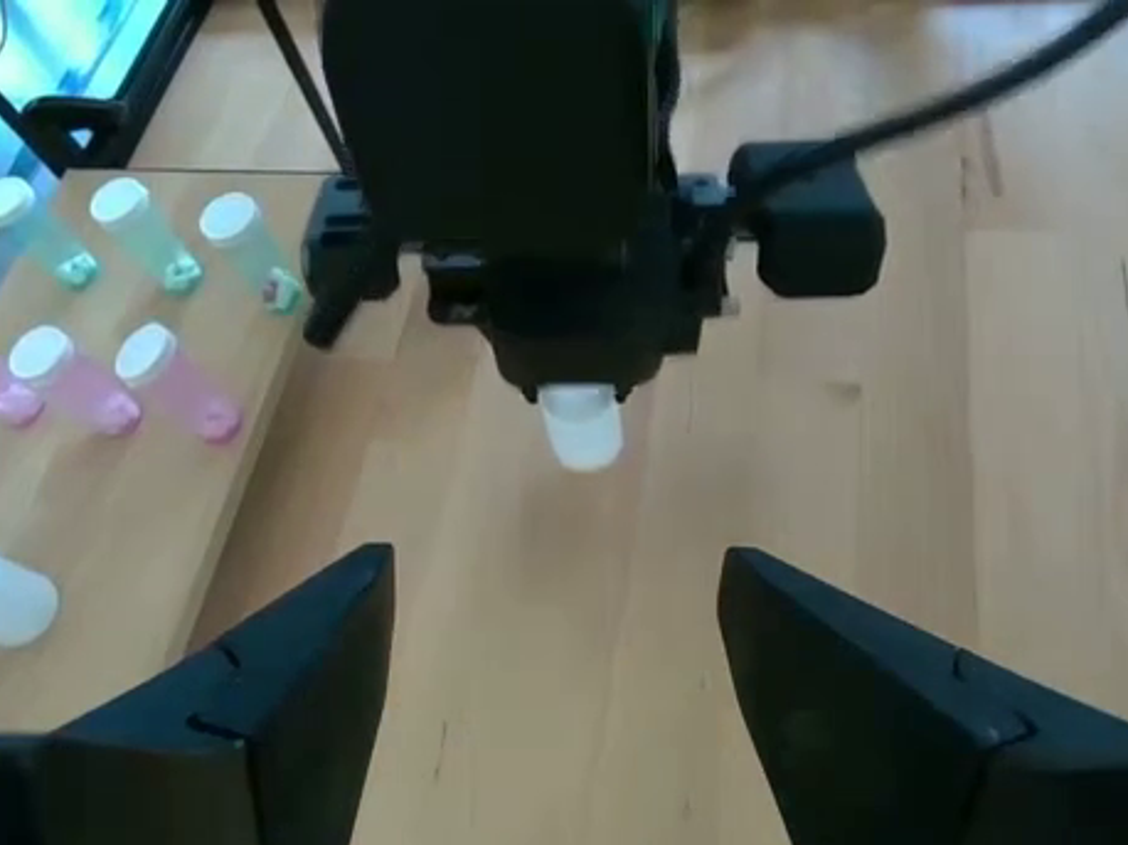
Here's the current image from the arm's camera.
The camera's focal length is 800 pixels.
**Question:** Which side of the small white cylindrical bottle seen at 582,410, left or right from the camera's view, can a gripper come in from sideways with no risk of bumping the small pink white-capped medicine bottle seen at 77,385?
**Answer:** Right

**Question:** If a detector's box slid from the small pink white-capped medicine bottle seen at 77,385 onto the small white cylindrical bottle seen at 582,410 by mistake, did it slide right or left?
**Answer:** Right

